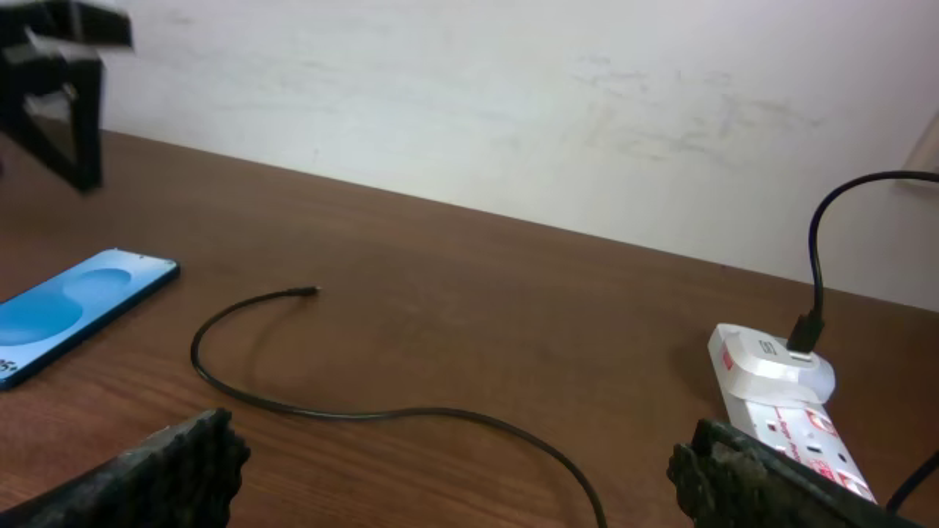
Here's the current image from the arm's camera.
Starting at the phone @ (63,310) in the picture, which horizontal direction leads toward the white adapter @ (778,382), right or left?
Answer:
Right.
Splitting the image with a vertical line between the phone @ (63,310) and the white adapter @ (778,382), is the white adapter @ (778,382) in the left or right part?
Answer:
Right.
